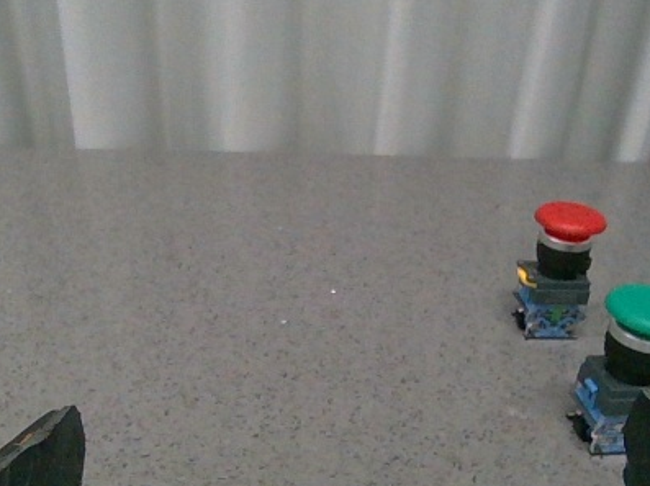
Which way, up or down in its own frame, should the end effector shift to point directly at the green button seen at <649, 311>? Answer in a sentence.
To aim directly at the green button seen at <649, 311>, the end effector must shift, in its own frame, down.

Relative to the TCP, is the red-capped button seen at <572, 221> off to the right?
Yep

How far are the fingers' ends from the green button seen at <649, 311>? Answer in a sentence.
From the fingertips, the distance to the green button seen at <649, 311> comes to 23.1 cm.

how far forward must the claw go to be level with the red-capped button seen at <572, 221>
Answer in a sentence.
The approach-axis offset between the TCP and the red-capped button seen at <572, 221> is 24.7 cm.

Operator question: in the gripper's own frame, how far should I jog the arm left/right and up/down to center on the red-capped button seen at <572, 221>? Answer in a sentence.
To center the red-capped button seen at <572, 221> on the tool axis, the gripper moves 15.0 cm to the right and 7.9 cm down.

